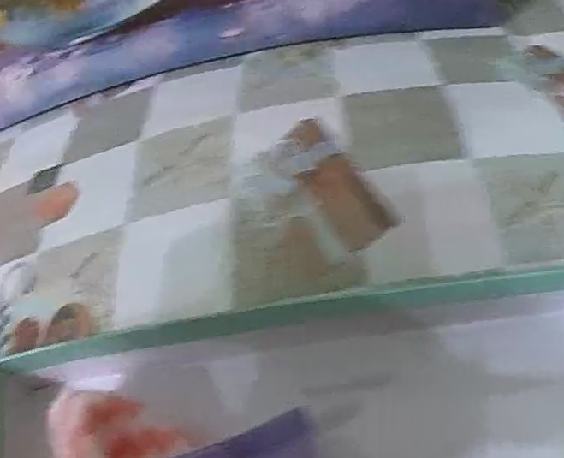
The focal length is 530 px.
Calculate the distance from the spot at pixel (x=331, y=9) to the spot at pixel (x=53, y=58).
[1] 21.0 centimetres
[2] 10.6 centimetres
1
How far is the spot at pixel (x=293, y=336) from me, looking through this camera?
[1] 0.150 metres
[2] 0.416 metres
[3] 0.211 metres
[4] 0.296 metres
3
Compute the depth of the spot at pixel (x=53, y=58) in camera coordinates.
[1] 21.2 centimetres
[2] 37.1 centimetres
2
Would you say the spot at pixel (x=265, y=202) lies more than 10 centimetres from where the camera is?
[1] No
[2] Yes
2
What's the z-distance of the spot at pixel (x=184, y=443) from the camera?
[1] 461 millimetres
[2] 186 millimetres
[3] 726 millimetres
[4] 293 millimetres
2
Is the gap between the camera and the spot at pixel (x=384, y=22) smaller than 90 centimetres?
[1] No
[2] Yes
2
